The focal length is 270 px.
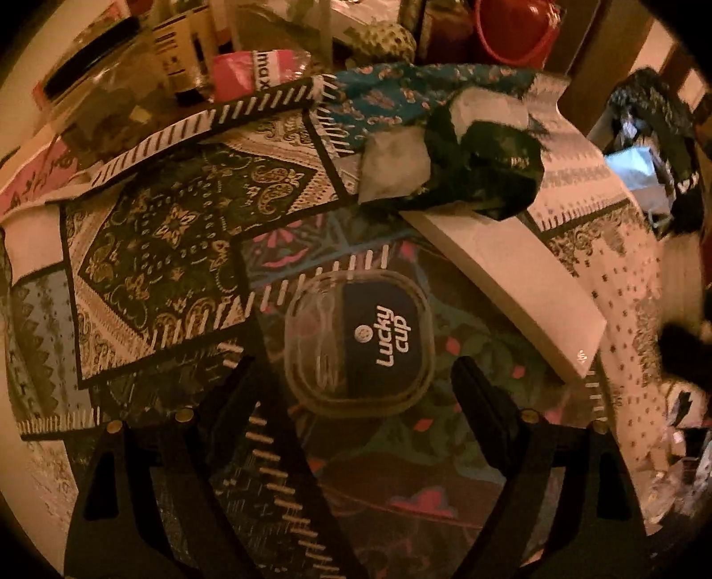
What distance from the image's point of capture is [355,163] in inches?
7.16

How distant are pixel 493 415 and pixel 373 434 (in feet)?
0.219

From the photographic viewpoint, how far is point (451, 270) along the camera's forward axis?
153 millimetres

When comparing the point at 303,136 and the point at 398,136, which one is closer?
the point at 398,136

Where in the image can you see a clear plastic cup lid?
(361, 345)

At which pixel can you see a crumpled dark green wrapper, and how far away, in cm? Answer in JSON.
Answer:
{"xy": [481, 174], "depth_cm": 11.6}

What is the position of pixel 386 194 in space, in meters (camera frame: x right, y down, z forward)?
(0.017, -0.051, 0.145)

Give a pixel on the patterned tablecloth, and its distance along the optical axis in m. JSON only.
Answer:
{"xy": [178, 241], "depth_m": 0.157}

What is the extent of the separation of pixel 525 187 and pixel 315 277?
124 mm

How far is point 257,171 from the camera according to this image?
0.584ft

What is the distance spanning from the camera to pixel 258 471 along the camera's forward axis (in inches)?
4.38

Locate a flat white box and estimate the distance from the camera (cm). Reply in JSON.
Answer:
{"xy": [516, 276], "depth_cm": 13.5}

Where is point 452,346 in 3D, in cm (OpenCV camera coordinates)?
(5.1, 3.1, 13.7)

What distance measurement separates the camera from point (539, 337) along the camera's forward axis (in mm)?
130

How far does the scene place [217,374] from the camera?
0.422 feet

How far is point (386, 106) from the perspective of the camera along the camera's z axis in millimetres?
213

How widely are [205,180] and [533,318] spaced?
0.239m

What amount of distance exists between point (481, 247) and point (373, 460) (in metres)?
0.127

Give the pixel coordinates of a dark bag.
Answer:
(659, 129)

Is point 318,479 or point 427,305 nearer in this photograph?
point 318,479

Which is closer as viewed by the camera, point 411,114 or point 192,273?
point 192,273

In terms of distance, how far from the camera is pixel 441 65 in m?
0.197
